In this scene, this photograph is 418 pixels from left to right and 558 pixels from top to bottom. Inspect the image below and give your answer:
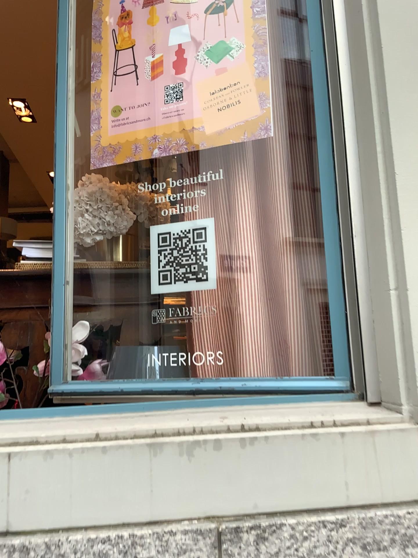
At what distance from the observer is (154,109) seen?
1.46m

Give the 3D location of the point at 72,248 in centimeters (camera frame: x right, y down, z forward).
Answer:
(-49, -9, 166)

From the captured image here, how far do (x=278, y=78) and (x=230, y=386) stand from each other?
1.02 metres

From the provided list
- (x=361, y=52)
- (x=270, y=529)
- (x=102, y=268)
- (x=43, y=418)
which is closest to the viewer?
(x=270, y=529)

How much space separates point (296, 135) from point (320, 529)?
118cm

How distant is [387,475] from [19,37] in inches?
147

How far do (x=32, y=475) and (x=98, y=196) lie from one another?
106cm

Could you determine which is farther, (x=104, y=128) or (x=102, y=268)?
(x=102, y=268)

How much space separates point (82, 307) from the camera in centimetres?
170

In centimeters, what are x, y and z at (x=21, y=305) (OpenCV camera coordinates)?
(-67, 12, 168)

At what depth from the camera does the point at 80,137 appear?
5.42 feet

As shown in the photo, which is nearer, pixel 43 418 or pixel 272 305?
pixel 43 418

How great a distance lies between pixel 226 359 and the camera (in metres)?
1.41

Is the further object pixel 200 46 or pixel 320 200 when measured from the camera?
pixel 200 46

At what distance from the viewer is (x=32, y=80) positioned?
154 inches

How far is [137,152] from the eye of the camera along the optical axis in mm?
1465

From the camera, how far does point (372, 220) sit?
105cm

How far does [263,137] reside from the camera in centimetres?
145

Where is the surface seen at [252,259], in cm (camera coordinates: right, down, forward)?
(13, -4, 139)

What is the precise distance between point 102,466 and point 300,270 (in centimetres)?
84

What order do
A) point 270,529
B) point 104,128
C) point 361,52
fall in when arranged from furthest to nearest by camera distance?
point 104,128, point 361,52, point 270,529

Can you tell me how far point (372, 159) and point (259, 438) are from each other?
66 centimetres

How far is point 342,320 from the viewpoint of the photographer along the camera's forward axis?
1.12m
